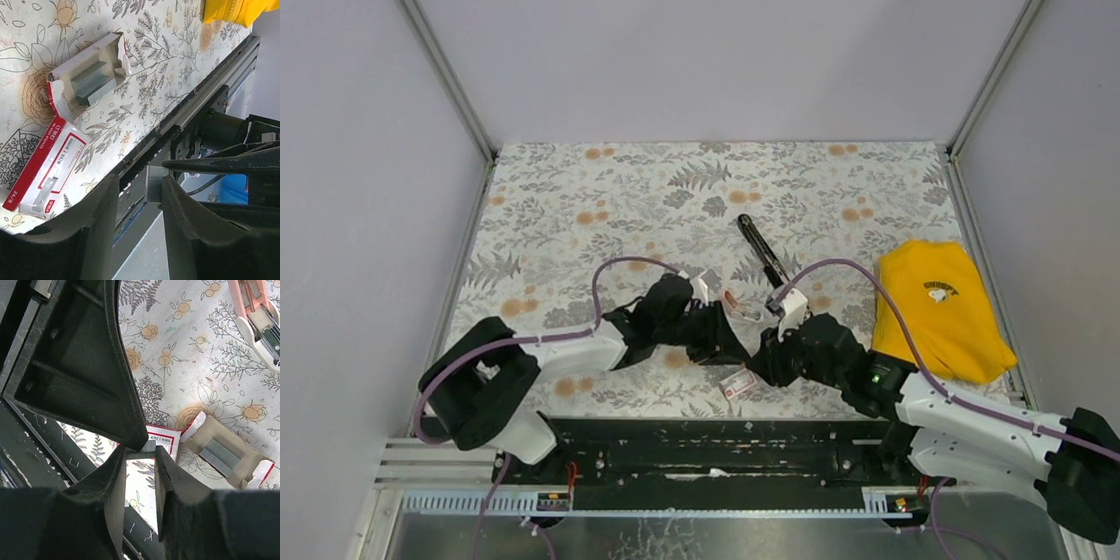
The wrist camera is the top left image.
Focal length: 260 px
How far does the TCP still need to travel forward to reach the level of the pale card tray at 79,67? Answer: 8.2 cm.
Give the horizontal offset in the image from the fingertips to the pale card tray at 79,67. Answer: 4.3 cm to the left.
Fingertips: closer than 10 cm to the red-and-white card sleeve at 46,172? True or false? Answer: True.
